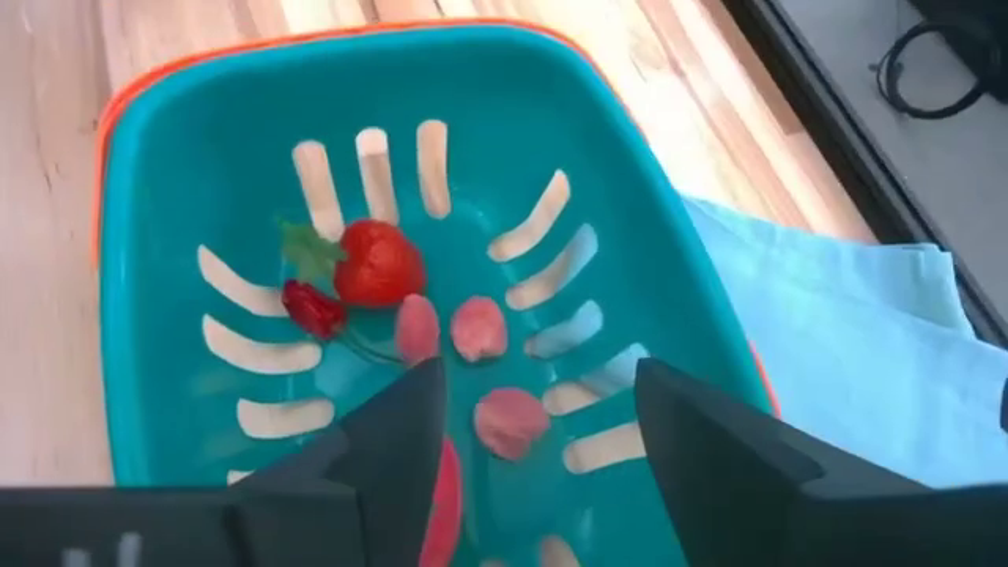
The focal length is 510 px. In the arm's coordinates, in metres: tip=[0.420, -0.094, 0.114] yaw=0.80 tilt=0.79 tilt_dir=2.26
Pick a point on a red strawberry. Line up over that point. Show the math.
Red strawberry: at (317, 312)
Going straight down, the gripper lands at: (493, 444)
Offset right in the picture ≈ -0.078 m
Offset up in the picture ≈ 0.051 m
Picture right, in the arm's axes = (cos(yaw), sin(yaw)) = (cos(0.80), sin(0.80)) = (0.697, 0.717)
Picture up, in the arm's axes = (-sin(yaw), cos(yaw)) = (-0.717, 0.697)
Move = offset right * picture right + offset up * picture up = -0.078 * (0.697, 0.717) + 0.051 * (-0.717, 0.697) = (-0.091, -0.020) m
Target = tip + move = (0.420, -0.094) + (-0.091, -0.020) = (0.329, -0.114) m
Length of the move = sqrt((-0.091)^2 + (-0.020)^2) = 0.093 m
Lined up already (within 0.02 m)? 0.093 >= 0.02, so no
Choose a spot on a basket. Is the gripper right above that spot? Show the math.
Basket: at (452, 125)
Going straight down, the gripper lands at: (493, 444)
Offset right in the picture ≈ -0.024 m
Offset up in the picture ≈ 0.128 m
Picture right, in the arm's axes = (cos(yaw), sin(yaw)) = (cos(0.80), sin(0.80)) = (0.697, 0.717)
Picture up, in the arm's axes = (-sin(yaw), cos(yaw)) = (-0.717, 0.697)
Move = offset right * picture right + offset up * picture up = -0.024 * (0.697, 0.717) + 0.128 * (-0.717, 0.697) = (-0.109, 0.072) m
Target = tip + move = (0.420, -0.094) + (-0.109, 0.072) = (0.311, -0.022) m
Length of the move = sqrt((-0.109)^2 + 0.072^2) = 0.131 m
Lined up (within 0.02 m)? 0.131 >= 0.02, so no
